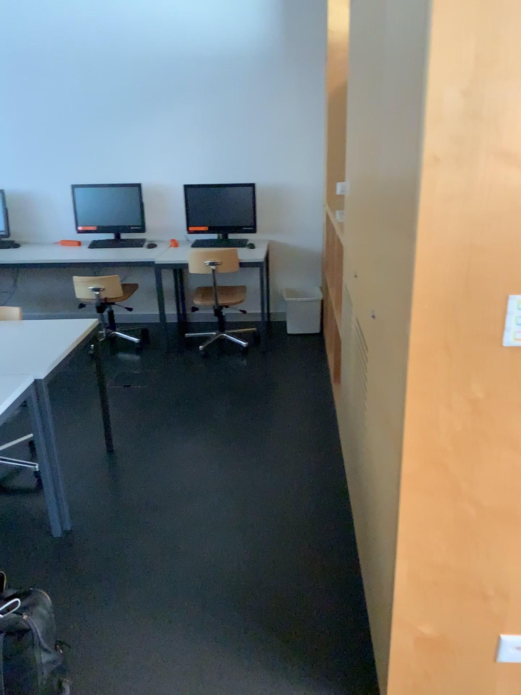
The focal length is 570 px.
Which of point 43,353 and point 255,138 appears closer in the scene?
point 43,353

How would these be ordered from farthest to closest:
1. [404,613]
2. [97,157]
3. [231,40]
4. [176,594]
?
1. [97,157]
2. [231,40]
3. [176,594]
4. [404,613]

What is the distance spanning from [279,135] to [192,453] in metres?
2.82

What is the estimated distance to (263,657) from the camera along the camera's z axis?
5.96 feet

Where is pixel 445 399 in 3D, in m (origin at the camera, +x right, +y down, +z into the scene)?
(0.41, 0.13, 1.26)

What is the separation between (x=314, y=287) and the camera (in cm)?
486

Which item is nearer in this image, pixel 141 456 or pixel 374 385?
pixel 374 385

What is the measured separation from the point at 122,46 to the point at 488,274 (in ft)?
14.0

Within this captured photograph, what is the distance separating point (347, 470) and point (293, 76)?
11.0ft

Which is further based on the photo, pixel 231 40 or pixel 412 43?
pixel 231 40

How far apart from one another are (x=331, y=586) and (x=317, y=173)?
3.49 m

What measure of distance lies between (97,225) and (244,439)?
2481 mm

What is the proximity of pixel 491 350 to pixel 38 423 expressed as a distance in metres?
1.99

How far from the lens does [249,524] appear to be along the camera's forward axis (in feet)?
8.03

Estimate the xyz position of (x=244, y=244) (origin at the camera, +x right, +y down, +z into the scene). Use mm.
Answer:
(-121, -762, 4590)

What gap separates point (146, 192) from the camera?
15.9 ft

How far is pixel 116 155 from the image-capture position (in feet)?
15.6

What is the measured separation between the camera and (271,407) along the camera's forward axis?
3494 mm

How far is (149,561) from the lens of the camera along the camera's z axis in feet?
7.34

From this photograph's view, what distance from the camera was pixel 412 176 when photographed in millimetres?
1159

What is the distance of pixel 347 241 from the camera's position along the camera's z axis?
2.27 metres

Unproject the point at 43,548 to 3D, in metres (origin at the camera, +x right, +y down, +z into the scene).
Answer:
(-0.87, 0.84, 2.32)

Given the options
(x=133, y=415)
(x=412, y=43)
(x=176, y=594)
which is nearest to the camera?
(x=412, y=43)
